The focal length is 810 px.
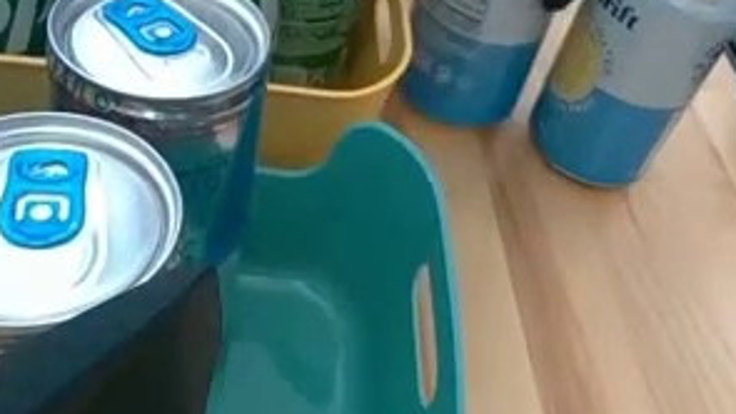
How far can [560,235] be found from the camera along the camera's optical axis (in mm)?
375

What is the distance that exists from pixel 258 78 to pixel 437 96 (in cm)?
19.5

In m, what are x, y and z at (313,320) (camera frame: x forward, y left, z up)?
(0.319, 0.020, -0.043)

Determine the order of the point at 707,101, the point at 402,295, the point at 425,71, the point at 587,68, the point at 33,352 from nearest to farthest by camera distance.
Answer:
the point at 33,352 < the point at 402,295 < the point at 587,68 < the point at 425,71 < the point at 707,101

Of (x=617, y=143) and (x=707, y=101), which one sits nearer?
(x=617, y=143)

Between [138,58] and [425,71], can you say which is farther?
[425,71]

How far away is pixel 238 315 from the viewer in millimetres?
315

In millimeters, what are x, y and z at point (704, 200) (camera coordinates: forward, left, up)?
(410, -176, 3)

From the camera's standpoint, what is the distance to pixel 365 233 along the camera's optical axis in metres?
0.30

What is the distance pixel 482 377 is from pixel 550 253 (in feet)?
0.25

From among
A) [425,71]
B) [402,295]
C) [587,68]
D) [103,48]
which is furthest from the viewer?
[425,71]

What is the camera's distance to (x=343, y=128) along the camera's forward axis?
0.982 feet

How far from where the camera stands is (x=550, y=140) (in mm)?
384

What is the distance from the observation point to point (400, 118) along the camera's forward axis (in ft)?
1.33

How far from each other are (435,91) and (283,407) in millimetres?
169

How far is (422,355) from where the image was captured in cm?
25.7

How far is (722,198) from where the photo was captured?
412 millimetres

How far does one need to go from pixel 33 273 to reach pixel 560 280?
251 mm

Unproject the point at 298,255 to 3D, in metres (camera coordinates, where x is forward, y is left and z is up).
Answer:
(0.323, 0.027, -0.019)

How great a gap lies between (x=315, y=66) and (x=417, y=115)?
0.216 feet

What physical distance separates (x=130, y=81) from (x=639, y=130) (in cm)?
24.7

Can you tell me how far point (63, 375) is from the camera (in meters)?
0.07
